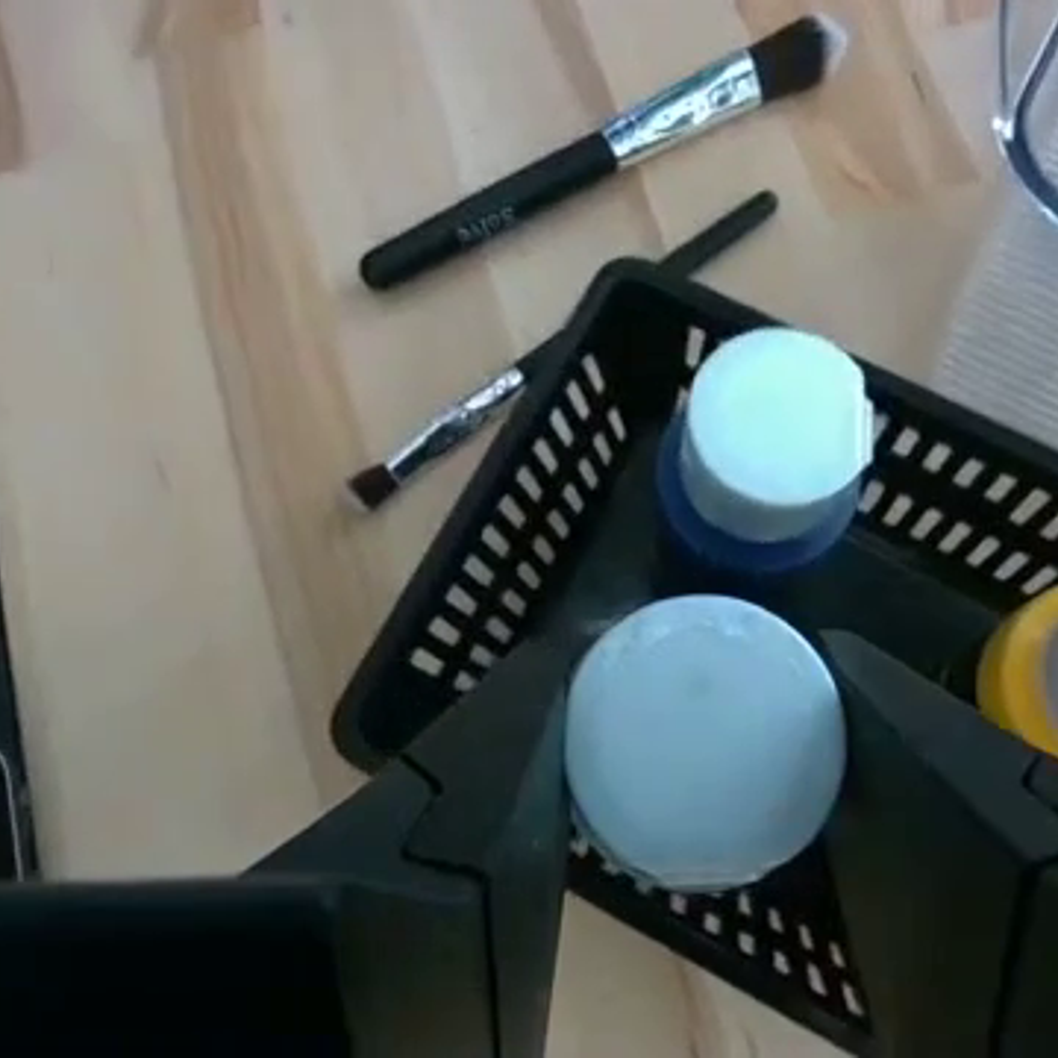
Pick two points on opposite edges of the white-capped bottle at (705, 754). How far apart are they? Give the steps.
Actual size ≈ 2.8 cm
Edge pixels: (705, 595), (705, 891)
Size in the image = 891 - 595 = 296 px
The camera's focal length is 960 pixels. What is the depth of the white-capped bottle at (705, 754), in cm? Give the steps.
Depth = focal length * actual size / size in the image = 960 * 2.8 / 296 = 9.1 cm
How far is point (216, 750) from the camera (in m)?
0.225
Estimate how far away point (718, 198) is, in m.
0.258
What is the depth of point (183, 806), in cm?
22.2
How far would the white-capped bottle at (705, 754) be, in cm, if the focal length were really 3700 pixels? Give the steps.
Depth = focal length * actual size / size in the image = 3700 * 2.8 / 296 = 35.0 cm
